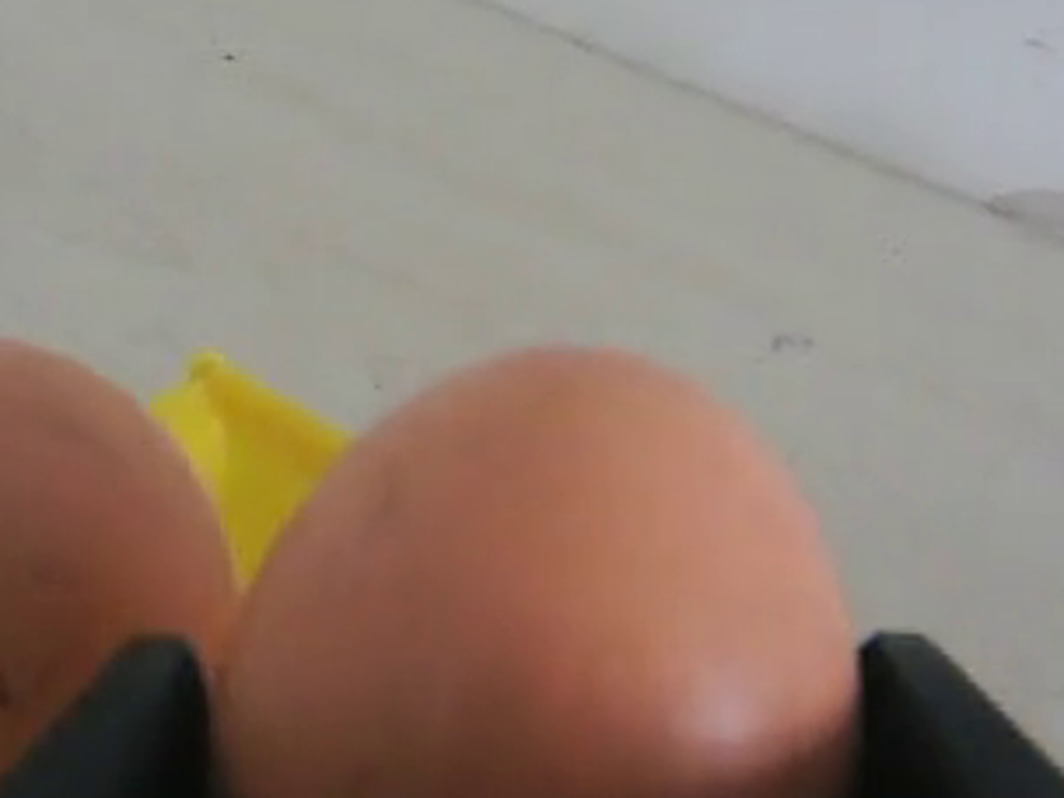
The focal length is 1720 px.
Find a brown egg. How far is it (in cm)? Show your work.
Position in the image: (537, 680)
Endpoints: (219, 769), (849, 787)
Apparent size = √((849 − 219)² + (787 − 769)²) = 630 px
Actual size ≈ 3.7 cm
Depth = focal length × actual size ÷ apparent size = 1720 × 3.7 ÷ 630 = 10.1 cm
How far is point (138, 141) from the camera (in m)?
0.297
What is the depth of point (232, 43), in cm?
32.5
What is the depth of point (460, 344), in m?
0.270
